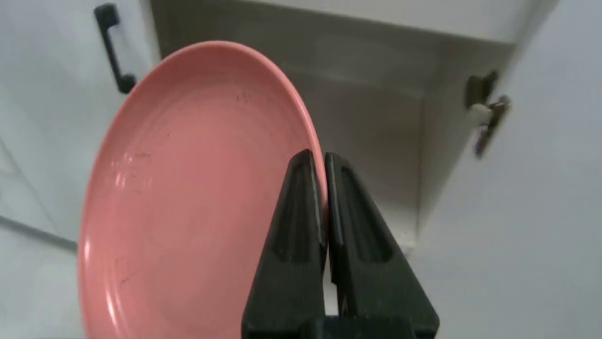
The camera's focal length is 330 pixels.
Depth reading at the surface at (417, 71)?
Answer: Approximately 29.7 inches
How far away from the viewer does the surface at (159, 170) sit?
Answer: Approximately 7.0 inches
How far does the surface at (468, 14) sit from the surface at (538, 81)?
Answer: Approximately 2.9 inches
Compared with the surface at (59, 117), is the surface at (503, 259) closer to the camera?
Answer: Yes
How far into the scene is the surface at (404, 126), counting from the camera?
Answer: Approximately 28.2 inches
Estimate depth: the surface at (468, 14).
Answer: Approximately 9.9 inches
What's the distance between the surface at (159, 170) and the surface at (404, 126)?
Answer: Approximately 24.7 inches
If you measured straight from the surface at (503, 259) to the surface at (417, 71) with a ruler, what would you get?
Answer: Approximately 24.1 inches
